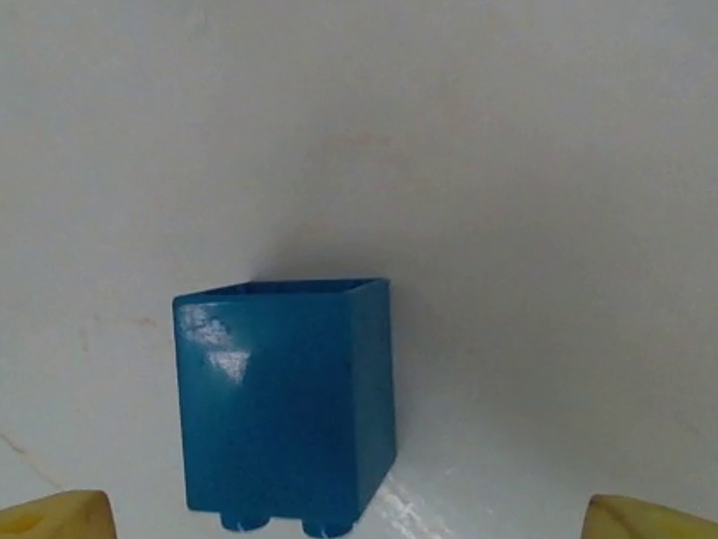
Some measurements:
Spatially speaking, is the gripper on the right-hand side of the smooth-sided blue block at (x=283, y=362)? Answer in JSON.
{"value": true}
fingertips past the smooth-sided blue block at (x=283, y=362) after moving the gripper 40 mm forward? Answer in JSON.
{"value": true}
